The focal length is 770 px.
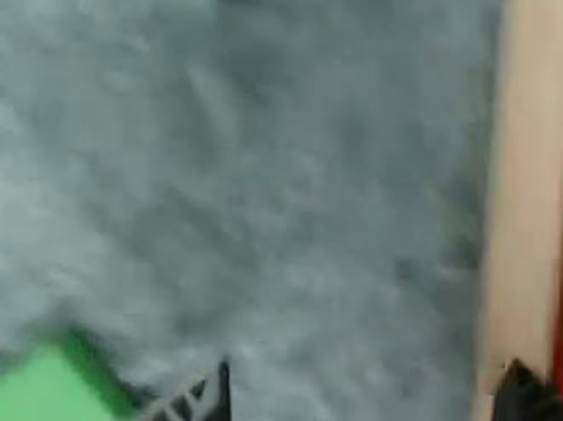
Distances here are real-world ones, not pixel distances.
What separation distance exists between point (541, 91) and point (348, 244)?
40 mm

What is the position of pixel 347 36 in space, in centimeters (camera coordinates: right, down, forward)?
(1.1, -2.9, 13.3)

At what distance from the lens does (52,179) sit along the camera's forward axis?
0.141m

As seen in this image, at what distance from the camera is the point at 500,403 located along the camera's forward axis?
116mm

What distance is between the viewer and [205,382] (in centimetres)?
11.7

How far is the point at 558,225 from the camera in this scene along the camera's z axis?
0.415ft

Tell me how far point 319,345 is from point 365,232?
22mm

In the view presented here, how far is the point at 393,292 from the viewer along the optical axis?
13.5 centimetres

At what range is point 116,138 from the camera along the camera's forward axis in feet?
0.458

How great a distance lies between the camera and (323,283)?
0.444ft

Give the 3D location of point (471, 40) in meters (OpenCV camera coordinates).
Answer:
(0.031, -0.028, 0.130)

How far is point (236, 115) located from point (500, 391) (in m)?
0.064

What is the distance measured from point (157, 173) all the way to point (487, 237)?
0.059 m

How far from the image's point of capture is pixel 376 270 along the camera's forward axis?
135mm

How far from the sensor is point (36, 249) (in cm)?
14.1

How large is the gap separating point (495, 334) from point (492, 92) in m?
0.041

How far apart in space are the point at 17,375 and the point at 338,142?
6.8 centimetres

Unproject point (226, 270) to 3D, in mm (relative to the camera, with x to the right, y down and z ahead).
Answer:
(-10, 11, 137)
